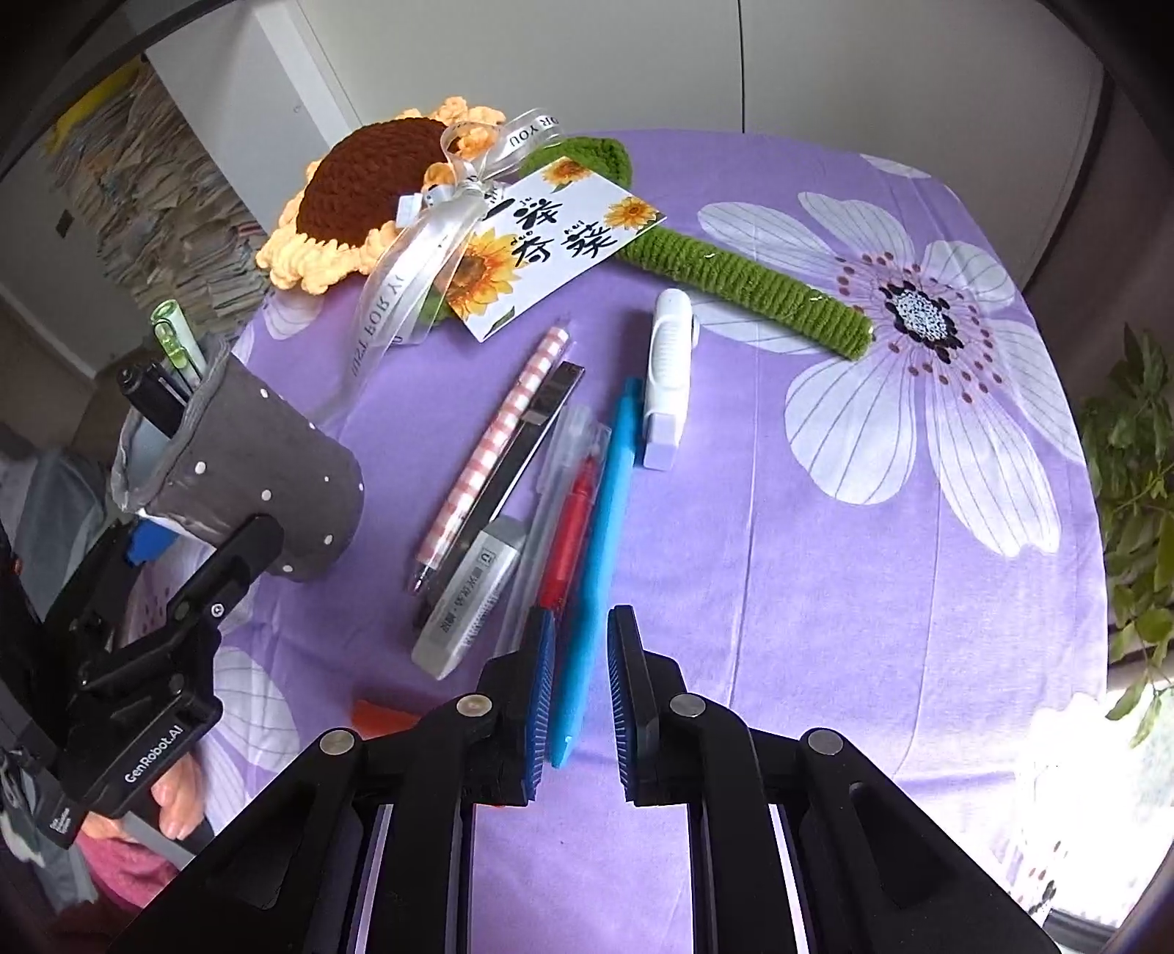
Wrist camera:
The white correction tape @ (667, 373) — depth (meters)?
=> The depth is 0.156 m.
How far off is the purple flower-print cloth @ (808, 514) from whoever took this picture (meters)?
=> It's roughly 0.151 m from the lens.
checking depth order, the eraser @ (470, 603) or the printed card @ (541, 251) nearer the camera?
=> The eraser is closer.
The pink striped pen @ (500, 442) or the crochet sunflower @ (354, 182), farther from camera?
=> The farther one is the crochet sunflower.
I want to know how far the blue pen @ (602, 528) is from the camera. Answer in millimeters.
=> 150 mm or so.
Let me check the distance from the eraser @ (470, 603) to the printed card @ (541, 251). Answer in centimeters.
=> ~16.1 cm
